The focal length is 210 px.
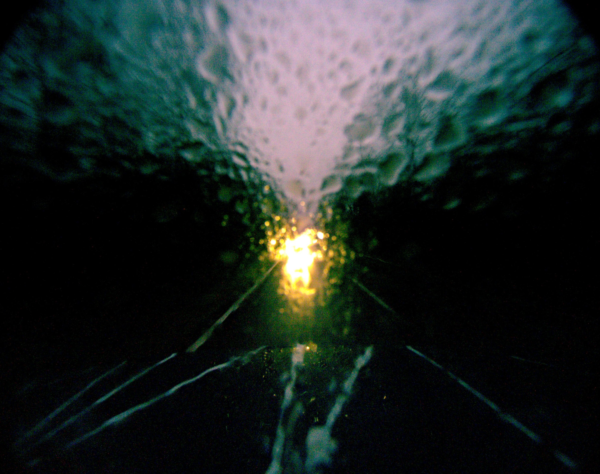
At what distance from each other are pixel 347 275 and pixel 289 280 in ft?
8.33

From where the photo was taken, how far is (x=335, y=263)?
1273cm

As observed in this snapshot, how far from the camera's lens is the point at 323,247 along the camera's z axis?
3147 centimetres

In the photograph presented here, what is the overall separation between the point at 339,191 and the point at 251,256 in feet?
158

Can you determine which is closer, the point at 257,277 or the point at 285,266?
the point at 257,277

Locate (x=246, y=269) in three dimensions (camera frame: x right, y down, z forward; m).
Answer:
(-3.15, 1.73, 12.15)

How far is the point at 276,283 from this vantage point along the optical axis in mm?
7685

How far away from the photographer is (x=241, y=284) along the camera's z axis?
812cm

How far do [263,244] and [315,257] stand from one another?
30108 mm

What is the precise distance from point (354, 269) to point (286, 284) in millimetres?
4450

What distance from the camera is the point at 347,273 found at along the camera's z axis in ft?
29.7

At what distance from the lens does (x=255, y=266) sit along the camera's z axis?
13273 millimetres

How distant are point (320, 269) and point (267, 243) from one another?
133ft

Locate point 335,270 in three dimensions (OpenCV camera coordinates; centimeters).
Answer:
(166, 151, 1025)

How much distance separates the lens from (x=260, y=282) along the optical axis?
8.05 m

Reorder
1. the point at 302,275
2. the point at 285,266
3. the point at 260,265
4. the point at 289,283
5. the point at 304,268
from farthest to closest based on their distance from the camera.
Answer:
the point at 260,265 → the point at 285,266 → the point at 304,268 → the point at 302,275 → the point at 289,283

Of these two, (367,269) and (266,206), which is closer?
(367,269)

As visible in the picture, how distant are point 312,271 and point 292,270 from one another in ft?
3.73

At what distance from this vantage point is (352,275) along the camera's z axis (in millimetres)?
8725

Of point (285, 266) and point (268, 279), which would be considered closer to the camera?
point (268, 279)

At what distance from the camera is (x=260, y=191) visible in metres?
54.2

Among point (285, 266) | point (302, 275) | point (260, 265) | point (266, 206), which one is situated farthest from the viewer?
point (266, 206)

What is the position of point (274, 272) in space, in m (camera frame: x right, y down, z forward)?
(-1.29, 1.60, 10.06)
